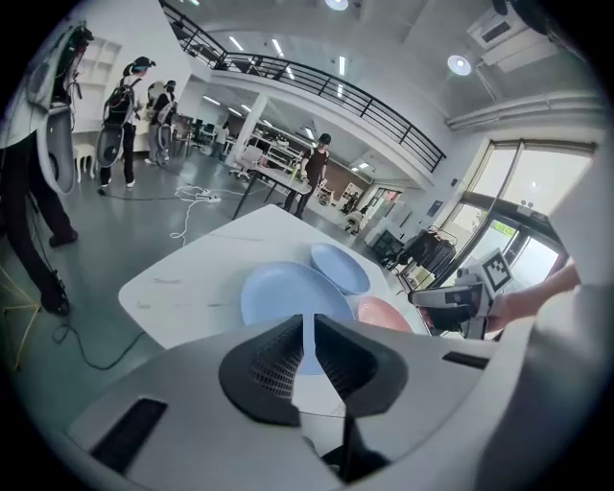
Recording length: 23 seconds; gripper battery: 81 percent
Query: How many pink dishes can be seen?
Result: One.
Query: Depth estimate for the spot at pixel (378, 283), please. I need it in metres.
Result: Approximately 0.62m.
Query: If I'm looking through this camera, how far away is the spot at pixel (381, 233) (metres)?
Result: Approximately 4.13m.
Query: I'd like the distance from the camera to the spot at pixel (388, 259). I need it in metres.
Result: Approximately 3.42m.
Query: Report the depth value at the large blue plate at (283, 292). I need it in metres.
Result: Approximately 0.32m.
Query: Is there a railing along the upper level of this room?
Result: Yes, a dark railing runs along the upper level.
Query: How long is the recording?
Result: The recording is 23 seconds long.
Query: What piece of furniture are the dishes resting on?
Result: A white table.
